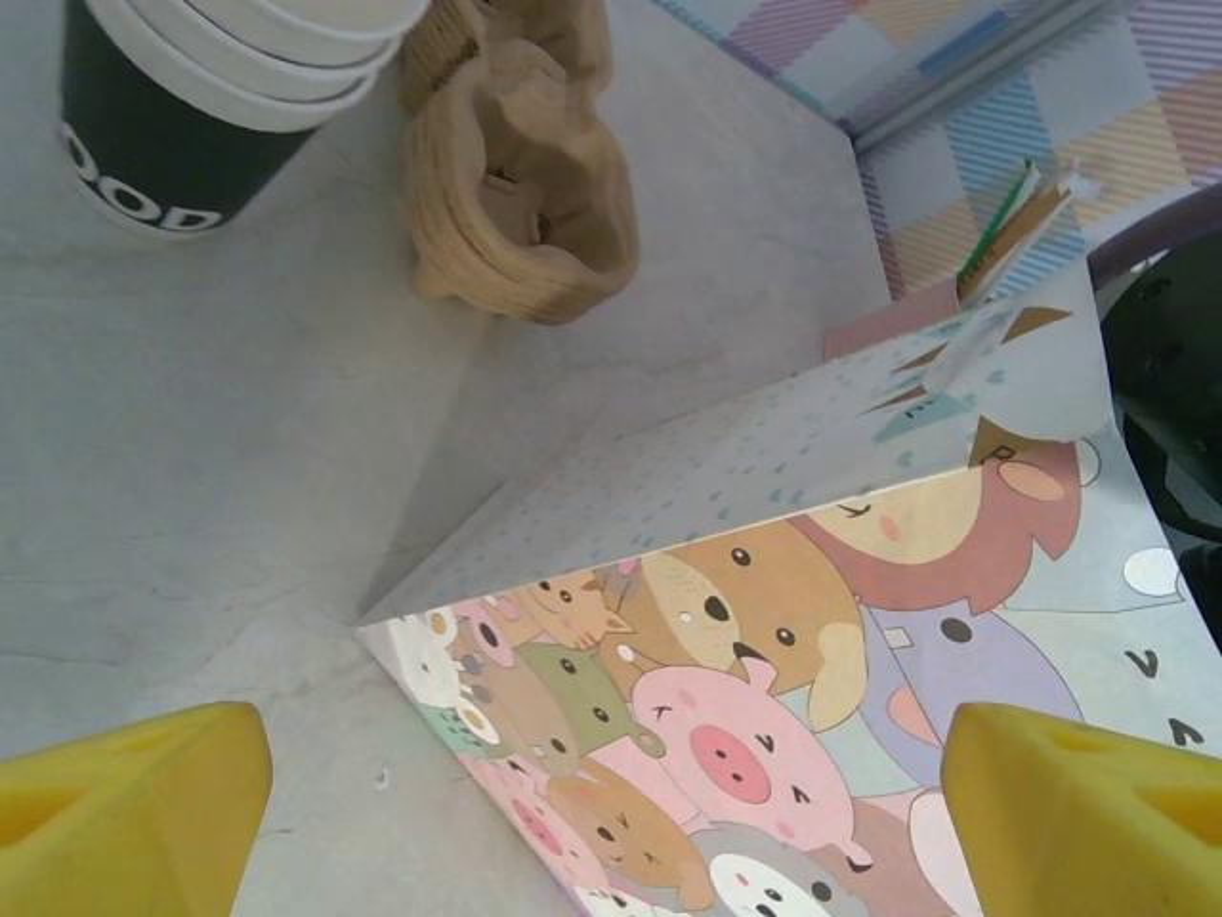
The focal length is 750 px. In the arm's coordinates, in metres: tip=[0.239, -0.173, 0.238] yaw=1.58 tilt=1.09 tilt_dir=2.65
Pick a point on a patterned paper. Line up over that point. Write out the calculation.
Patterned paper: at (697, 654)
Going straight down, the gripper lands at: (139, 787)
Gap right in the picture ~ 0.078 m
Gap up in the picture ~ 0.028 m
Picture right, in the arm's axes = (cos(yaw), sin(yaw)) = (cos(1.58), sin(1.58)) = (-0.009, 1.000)
Picture up, in the arm's axes = (-sin(yaw), cos(yaw)) = (-1.000, -0.009)
Move = gap right * picture right + gap up * picture up = 0.078 * (-0.009, 1.000) + 0.028 * (-1.000, -0.009) = (-0.029, 0.078) m
Goal = tip + move = (0.239, -0.173) + (-0.029, 0.078) = (0.210, -0.095) m
Distance to move = sqrt((-0.029)**2 + 0.078**2) = 0.083 m
Lined up before moving (within 0.02 m)? 0.083 >= 0.02, so no
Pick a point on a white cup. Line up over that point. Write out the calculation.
White cup: at (316, 33)
Going straight down, the gripper lands at: (139, 787)
Gap right in the picture ~ -0.034 m (measured in the arm's xy plane; from this camera angle, the point appears right of the landing spot)
Gap up in the picture ~ 0.176 m
Picture right, in the arm's axes = (cos(yaw), sin(yaw)) = (cos(1.58), sin(1.58)) = (-0.009, 1.000)
Picture up, in the arm's axes = (-sin(yaw), cos(yaw)) = (-1.000, -0.009)
Move = gap right * picture right + gap up * picture up = -0.034 * (-0.009, 1.000) + 0.176 * (-1.000, -0.009) = (-0.176, -0.036) m
Goal = tip + move = (0.239, -0.173) + (-0.176, -0.036) = (0.063, -0.209) m
Distance to move = sqrt((-0.176)**2 + (-0.036)**2) = 0.180 m
Lined up before moving (within 0.02 m)? 0.180 >= 0.02, so no
